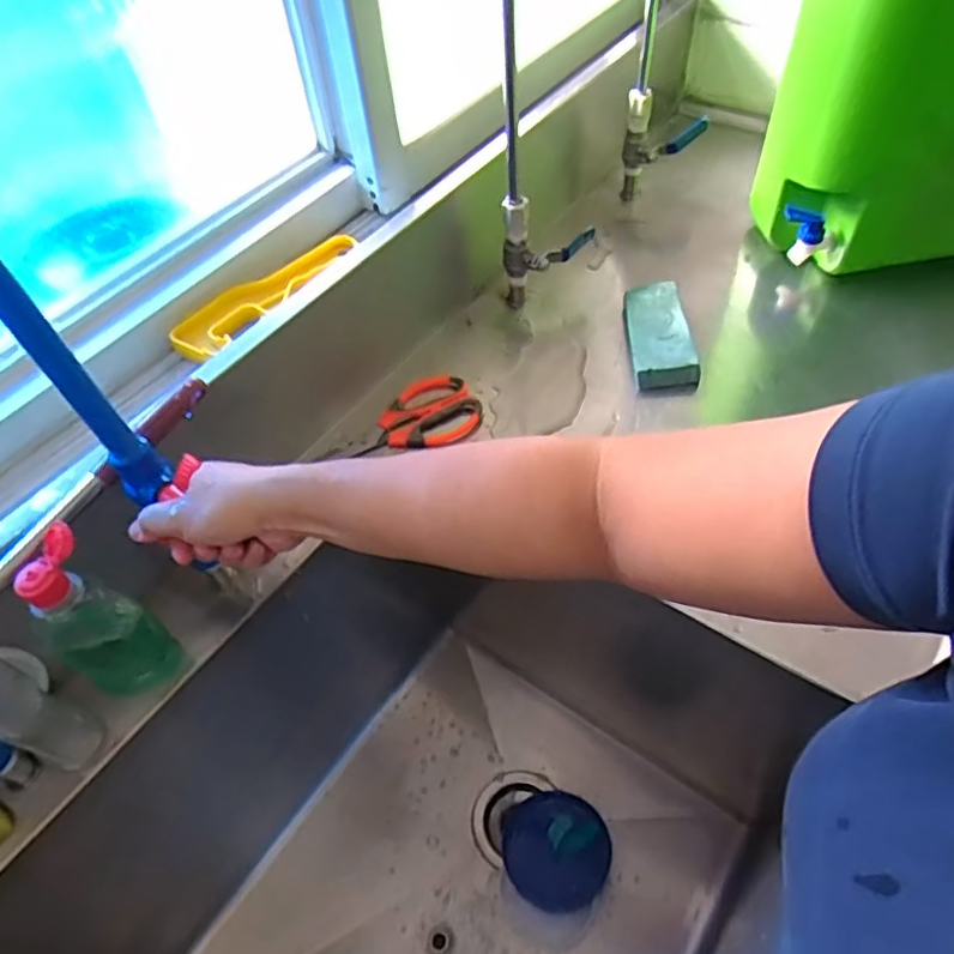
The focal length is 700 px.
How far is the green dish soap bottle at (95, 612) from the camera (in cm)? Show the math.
Opposite edges: (42, 540), (175, 677)
Real size ~ 14.1 cm
Apparent size = sqrt((175 - 42)**2 + (677 - 540)**2) = 191 px
Distance from the camera = focal length * real size / apparent size = 700 * 14.1 / 191 = 51.7 cm
